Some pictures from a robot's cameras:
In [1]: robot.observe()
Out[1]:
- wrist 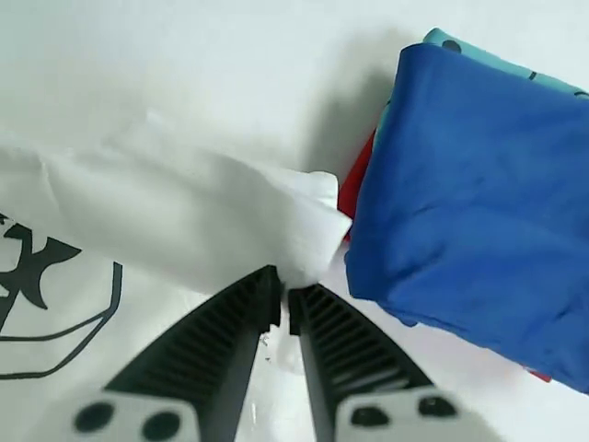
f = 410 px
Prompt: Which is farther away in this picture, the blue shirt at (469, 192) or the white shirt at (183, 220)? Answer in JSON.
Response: {"result": "blue shirt"}

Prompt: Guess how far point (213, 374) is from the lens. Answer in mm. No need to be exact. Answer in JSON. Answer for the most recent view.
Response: {"result_mm": 87}

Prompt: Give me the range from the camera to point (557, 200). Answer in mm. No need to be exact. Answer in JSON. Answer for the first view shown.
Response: {"result_mm": 204}

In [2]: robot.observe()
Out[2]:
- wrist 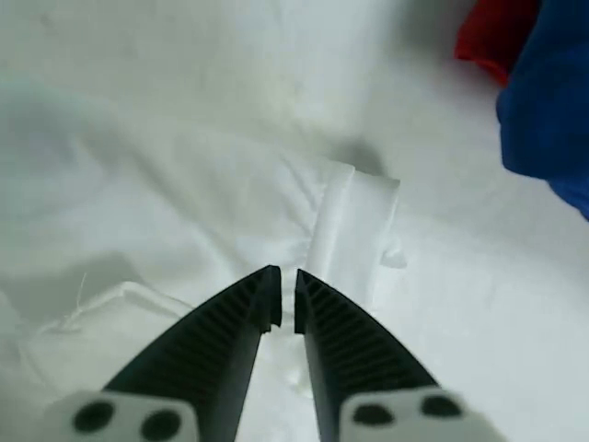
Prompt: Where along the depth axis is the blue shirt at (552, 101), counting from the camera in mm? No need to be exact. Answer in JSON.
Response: {"result_mm": 100}

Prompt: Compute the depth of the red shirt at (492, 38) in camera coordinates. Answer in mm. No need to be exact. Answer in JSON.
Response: {"result_mm": 131}

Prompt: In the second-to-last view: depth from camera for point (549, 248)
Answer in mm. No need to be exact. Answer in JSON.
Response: {"result_mm": 200}

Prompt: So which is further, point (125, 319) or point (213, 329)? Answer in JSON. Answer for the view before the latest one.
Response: {"result": "point (125, 319)"}

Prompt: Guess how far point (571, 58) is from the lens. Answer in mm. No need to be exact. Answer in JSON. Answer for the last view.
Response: {"result_mm": 96}

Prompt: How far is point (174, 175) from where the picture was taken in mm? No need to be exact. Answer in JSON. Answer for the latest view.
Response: {"result_mm": 166}

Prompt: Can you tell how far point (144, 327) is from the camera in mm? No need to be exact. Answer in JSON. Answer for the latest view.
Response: {"result_mm": 186}

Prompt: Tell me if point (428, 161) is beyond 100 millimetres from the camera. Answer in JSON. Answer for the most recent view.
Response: {"result": true}

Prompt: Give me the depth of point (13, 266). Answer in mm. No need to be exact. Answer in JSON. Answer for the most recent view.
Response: {"result_mm": 177}

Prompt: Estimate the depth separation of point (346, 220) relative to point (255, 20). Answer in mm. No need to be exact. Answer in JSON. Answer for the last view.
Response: {"result_mm": 23}

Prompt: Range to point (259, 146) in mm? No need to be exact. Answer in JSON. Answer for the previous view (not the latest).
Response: {"result_mm": 242}

